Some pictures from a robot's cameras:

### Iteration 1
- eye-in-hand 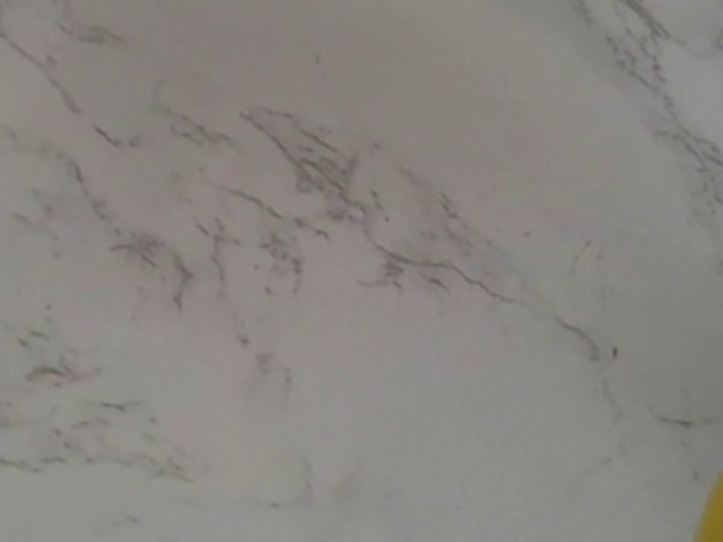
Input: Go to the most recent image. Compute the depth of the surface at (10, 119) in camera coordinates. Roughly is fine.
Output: 237mm.

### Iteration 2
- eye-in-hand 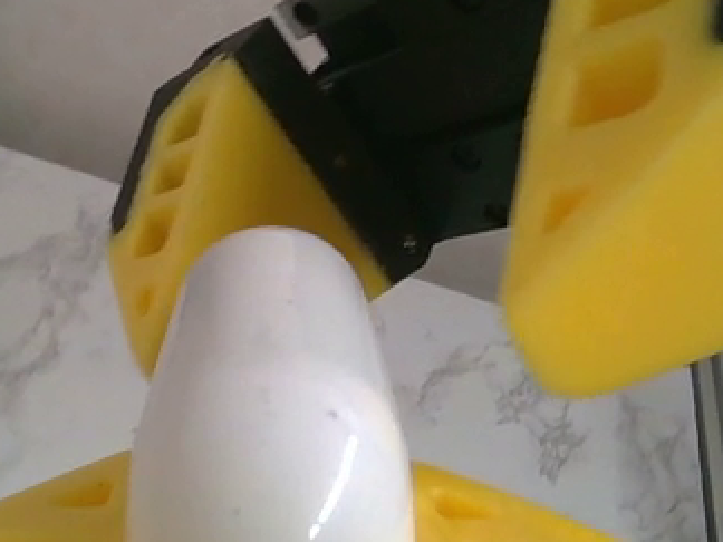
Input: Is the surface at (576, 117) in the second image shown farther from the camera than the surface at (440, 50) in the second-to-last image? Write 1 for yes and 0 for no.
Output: 0

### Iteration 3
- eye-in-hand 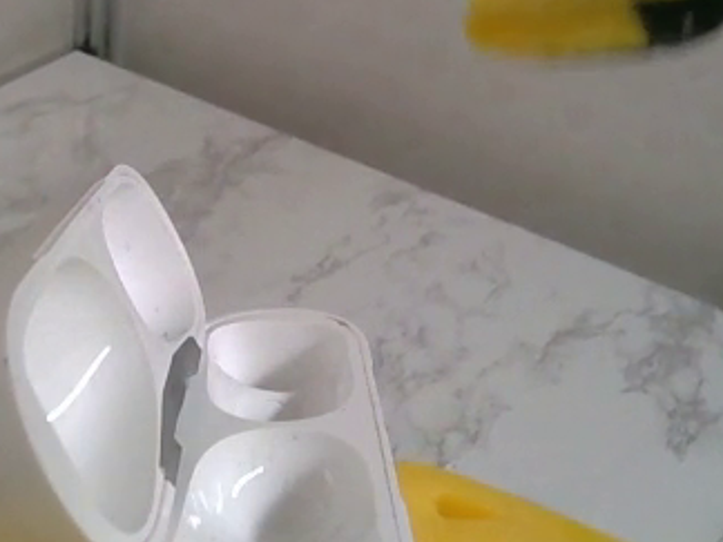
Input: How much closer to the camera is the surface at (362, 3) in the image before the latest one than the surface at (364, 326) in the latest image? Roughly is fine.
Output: 418mm.
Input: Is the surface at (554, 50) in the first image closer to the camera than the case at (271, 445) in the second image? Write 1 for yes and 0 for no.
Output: 0
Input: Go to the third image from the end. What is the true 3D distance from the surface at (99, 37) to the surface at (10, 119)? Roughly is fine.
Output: 36mm.
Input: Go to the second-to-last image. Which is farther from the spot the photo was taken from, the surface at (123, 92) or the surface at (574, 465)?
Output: The surface at (123, 92).
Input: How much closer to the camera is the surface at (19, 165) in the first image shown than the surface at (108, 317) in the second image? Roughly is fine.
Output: 395mm.
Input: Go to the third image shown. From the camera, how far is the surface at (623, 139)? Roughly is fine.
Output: 742mm.
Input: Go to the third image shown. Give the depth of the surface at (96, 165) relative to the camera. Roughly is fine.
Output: 678mm.
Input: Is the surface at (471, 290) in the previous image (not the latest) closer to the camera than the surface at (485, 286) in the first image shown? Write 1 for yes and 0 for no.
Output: 0
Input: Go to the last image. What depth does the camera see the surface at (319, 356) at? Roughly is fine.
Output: 93mm.
